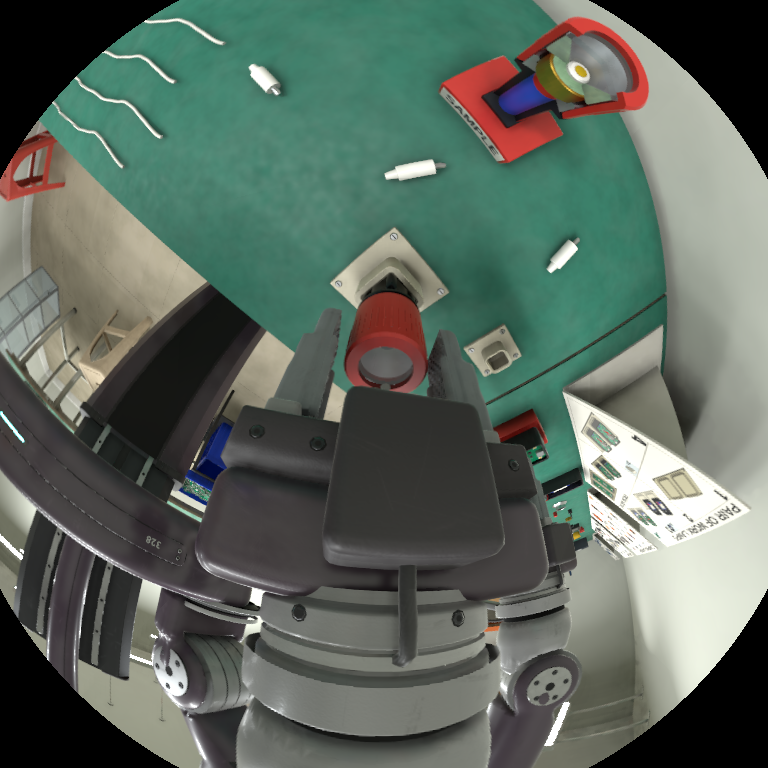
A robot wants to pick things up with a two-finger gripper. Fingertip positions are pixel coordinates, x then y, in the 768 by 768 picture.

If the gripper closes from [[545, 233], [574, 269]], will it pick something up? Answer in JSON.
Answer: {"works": true}

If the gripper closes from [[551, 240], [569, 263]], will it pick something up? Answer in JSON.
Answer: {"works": true}

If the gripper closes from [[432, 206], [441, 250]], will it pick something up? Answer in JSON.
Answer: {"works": false, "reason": "misses"}

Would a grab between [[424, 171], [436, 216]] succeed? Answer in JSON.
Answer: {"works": false, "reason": "finger_hits_object"}

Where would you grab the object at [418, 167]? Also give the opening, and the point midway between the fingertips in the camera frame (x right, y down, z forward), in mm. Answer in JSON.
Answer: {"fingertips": [[408, 150], [421, 190]], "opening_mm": 34, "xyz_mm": [23, -160, 150]}

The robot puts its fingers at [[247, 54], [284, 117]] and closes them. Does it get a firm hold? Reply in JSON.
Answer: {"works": true}

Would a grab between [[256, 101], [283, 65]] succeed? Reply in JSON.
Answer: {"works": true}

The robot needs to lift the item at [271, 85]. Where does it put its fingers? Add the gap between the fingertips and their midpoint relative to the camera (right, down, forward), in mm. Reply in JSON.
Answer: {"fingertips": [[250, 93], [286, 68]], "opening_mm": 35, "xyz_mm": [-89, -234, 87]}

